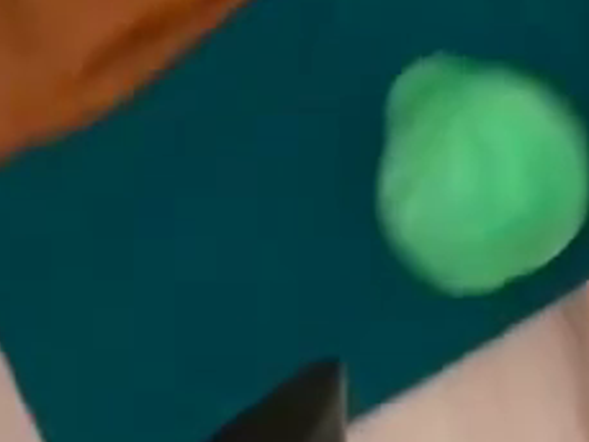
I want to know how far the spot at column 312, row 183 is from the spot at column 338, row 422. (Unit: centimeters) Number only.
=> 15.2
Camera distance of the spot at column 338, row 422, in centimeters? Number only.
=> 9.2
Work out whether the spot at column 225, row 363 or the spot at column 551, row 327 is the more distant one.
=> spot at column 225, row 363
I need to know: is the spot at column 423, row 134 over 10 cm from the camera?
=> yes
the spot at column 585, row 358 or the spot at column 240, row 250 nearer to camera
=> spot at column 585, row 358
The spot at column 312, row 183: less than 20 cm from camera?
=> no
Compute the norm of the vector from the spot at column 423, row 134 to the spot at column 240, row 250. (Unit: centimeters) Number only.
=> 8.3
